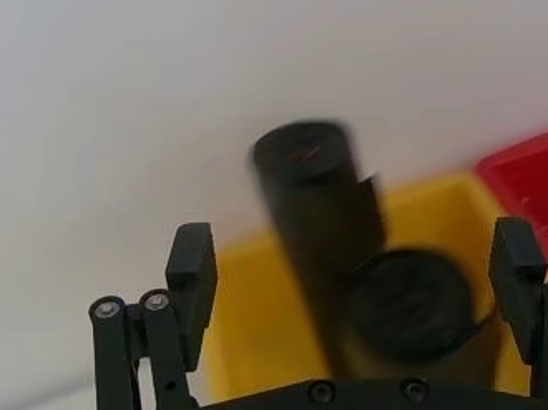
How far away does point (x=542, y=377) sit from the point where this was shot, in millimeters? 135 millimeters
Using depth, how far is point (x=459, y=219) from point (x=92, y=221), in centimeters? 21.9 centimeters
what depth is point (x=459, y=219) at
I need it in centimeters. 40.6 centimeters
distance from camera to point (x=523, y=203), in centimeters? 41.9 centimeters
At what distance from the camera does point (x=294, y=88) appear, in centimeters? 35.6 centimeters
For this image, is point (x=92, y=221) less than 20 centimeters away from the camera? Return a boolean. false
